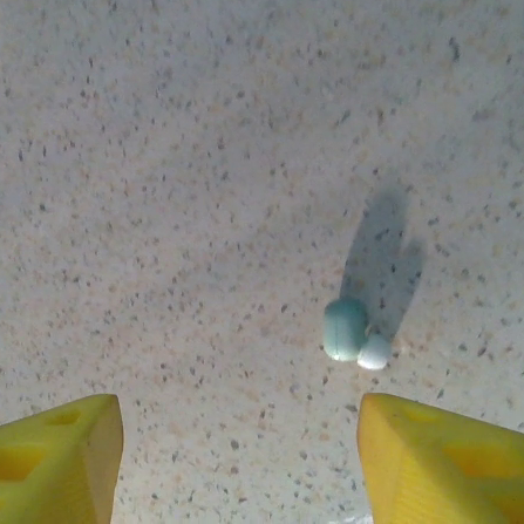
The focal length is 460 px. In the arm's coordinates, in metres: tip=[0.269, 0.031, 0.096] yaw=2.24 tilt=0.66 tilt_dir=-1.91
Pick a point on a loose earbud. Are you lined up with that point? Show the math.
Loose earbud: pixel (348, 334)
Spot straight below the gripper: (325, 357)
Error right in the picture ≈ 0.010 m
Error up in the picture ≈ 0.010 m
Picture right, in the arm's axes = (cos(yaw), sin(yaw)) = (cos(2.24), sin(2.24)) = (-0.620, 0.784)
Picture up, in the arm's axes = (-sin(yaw), cos(yaw)) = (-0.784, -0.620)
Move = error right · picture right + error up · picture up = 0.010 · (-0.620, 0.784) + 0.010 · (-0.784, -0.620) = (-0.014, 0.002) m
Goal = tip + move = (0.269, 0.031) + (-0.014, 0.002) = (0.255, 0.033) m
Distance to move = √((-0.014)² + 0.002²) = 0.014 m
Lined up (within 0.02 m)? 0.014 < 0.02, so yes
